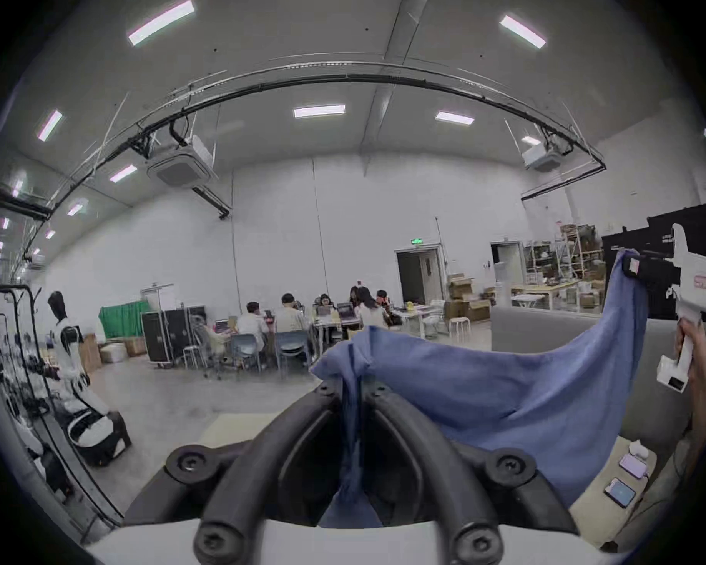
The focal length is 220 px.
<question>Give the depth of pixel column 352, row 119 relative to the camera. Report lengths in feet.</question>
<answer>15.5 ft</answer>
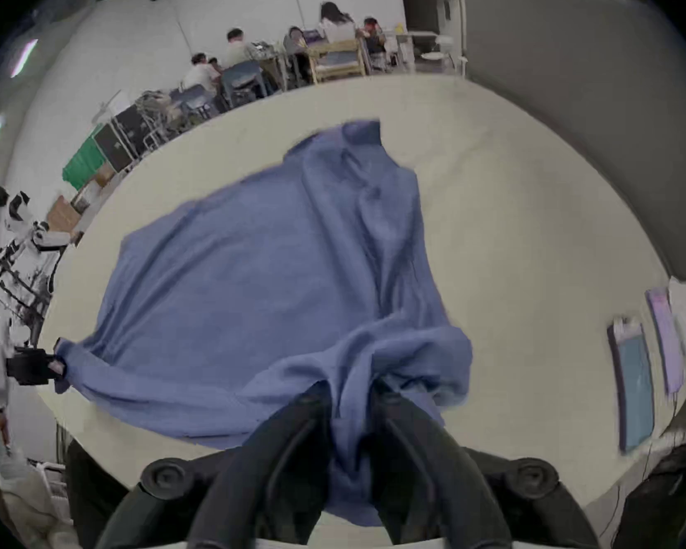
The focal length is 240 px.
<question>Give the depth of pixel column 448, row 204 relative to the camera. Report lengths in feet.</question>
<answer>1.0 ft</answer>
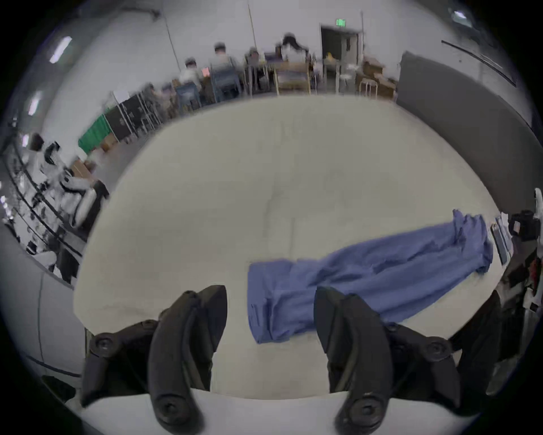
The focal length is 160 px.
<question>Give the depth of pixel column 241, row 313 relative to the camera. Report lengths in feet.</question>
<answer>0.8 ft</answer>
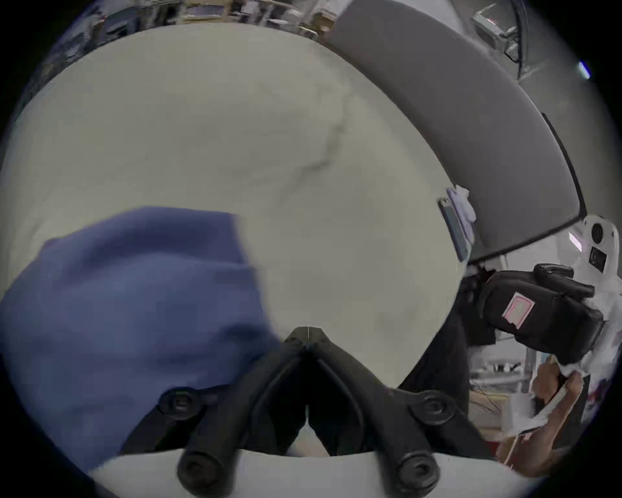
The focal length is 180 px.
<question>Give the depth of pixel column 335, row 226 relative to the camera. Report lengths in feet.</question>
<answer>0.6 ft</answer>
